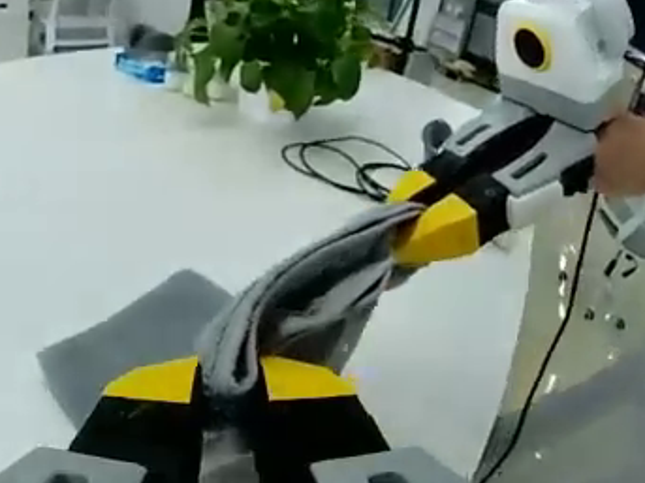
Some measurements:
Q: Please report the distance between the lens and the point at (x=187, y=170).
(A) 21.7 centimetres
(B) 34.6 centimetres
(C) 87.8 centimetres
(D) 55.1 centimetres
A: (D) 55.1 centimetres
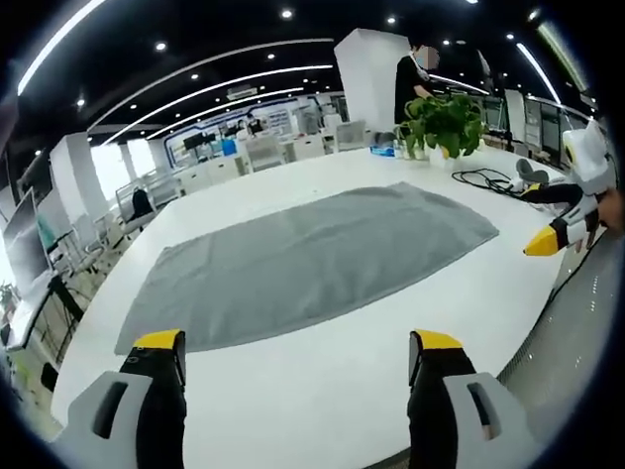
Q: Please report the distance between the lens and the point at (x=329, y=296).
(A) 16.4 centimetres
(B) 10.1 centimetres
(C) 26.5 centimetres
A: (C) 26.5 centimetres
